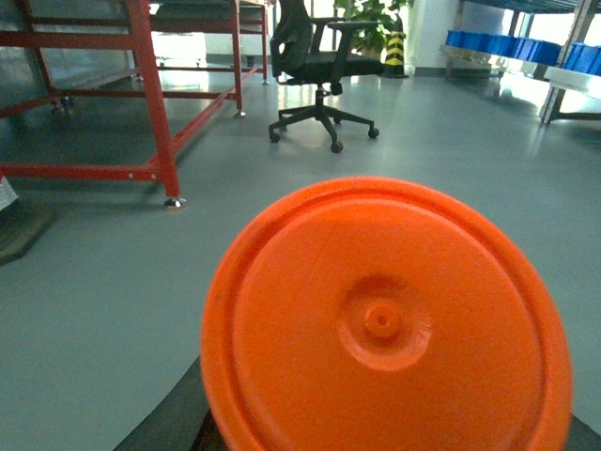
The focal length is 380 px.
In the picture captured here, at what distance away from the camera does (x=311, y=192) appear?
70 mm

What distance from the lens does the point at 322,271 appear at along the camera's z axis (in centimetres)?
6.7

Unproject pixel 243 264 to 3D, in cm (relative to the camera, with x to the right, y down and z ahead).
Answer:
(-1.1, 0.5, 6.7)

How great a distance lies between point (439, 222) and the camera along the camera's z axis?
0.215 ft

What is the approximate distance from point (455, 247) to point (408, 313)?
14mm

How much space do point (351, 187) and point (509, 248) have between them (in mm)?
30

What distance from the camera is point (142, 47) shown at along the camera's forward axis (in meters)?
1.116

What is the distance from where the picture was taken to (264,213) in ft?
0.235

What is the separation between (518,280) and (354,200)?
3.1cm

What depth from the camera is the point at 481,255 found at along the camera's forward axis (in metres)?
0.065

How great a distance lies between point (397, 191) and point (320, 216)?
14 millimetres

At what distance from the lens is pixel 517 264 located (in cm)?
6.5

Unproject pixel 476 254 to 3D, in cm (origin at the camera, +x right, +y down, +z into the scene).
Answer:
(2.9, 0.4, 6.5)

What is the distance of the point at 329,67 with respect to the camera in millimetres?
1863

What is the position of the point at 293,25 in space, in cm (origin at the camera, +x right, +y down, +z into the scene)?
(-6.4, -100.2, 181.4)

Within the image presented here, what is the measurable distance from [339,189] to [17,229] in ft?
4.764

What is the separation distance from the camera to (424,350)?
0.214ft

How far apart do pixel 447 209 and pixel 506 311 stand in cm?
2.0
